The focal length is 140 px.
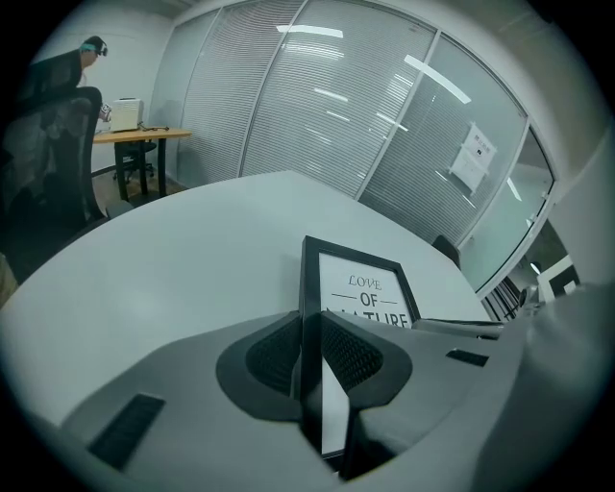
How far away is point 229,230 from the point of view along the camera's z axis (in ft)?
0.652

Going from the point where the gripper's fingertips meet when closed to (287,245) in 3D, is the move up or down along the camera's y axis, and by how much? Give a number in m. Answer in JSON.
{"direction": "up", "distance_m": 0.049}

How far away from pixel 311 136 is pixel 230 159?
0.863m

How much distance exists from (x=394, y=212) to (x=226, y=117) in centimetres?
181.9

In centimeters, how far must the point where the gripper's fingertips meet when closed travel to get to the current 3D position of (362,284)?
5.8

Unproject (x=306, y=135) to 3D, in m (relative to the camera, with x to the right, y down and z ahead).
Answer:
(-0.029, -0.861, 1.013)

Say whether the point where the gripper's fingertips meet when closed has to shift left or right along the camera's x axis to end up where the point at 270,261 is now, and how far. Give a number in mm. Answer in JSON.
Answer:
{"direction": "left", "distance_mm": 59}

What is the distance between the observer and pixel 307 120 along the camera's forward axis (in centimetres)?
94.4

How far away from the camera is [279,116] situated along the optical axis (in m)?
0.969

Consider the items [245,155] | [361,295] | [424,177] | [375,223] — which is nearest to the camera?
[361,295]

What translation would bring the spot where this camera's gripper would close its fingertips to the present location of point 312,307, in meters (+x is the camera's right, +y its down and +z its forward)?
(-0.005, -0.001, 0.000)

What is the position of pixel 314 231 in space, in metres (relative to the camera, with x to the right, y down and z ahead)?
(0.010, -0.024, 0.286)

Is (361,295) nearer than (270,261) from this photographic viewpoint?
Yes

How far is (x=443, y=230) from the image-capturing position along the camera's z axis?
107.0 centimetres

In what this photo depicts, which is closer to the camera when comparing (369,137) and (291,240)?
(291,240)

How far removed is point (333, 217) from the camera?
0.376 metres

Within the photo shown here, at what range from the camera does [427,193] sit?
0.978 m

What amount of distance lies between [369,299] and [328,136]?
122.2 centimetres

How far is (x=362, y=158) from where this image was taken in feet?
3.266

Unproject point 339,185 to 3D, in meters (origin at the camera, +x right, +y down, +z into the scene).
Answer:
(0.250, -0.476, 1.150)

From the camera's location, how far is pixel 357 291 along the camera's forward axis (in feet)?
0.450

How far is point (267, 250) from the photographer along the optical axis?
200 millimetres

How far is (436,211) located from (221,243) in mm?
1516

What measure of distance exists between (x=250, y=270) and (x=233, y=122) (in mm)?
1606

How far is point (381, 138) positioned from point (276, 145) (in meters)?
0.852

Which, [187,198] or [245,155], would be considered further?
[245,155]

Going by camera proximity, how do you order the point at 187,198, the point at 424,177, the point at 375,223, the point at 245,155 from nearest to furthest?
the point at 187,198 < the point at 375,223 < the point at 424,177 < the point at 245,155
